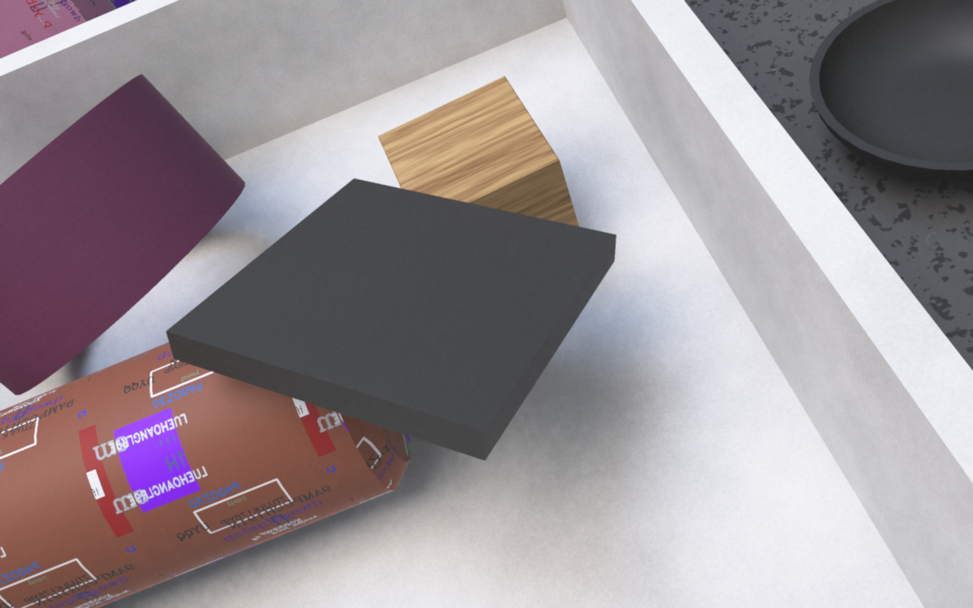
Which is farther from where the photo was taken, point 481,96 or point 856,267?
point 481,96

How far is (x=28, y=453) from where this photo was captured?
233mm

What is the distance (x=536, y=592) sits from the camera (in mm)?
240

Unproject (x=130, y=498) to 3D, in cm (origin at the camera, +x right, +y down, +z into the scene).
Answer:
(-9.0, 4.9, 22.8)

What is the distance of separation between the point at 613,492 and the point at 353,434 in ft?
0.24

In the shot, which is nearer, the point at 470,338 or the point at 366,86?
the point at 470,338

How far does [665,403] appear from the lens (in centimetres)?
26.2

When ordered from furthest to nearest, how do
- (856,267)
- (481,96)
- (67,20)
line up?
(67,20)
(481,96)
(856,267)

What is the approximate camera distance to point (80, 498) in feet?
0.75

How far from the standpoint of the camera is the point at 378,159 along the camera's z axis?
1.178 ft

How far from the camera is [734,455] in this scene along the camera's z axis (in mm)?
247

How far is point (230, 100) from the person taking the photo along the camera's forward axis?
36.6 cm

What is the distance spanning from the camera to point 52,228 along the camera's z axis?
0.26 metres

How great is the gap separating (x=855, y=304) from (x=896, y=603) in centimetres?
8.1

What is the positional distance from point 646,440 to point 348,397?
0.10 meters

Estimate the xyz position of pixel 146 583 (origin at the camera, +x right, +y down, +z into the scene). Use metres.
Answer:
(-0.092, 0.076, 0.247)

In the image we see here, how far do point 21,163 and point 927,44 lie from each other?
34.1 cm

